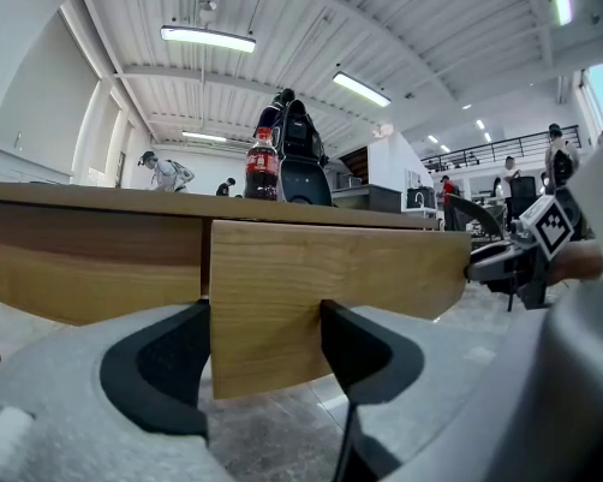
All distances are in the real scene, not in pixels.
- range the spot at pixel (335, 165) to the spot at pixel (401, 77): 3.8 metres
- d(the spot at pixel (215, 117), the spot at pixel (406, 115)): 4.6 metres
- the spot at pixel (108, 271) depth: 0.1 metres
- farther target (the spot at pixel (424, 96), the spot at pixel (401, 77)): The spot at pixel (424, 96)
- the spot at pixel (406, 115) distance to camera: 3.3 metres
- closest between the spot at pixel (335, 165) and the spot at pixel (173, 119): The spot at pixel (173, 119)
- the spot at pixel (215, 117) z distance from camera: 3.5 metres
